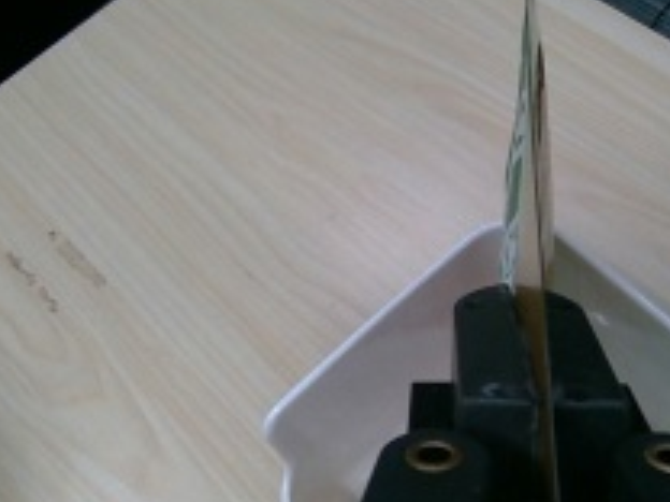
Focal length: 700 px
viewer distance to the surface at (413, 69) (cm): 41.0
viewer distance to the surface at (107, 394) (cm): 35.9
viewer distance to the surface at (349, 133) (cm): 39.9
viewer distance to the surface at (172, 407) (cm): 34.7
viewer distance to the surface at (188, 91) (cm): 43.9
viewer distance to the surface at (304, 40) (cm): 43.8
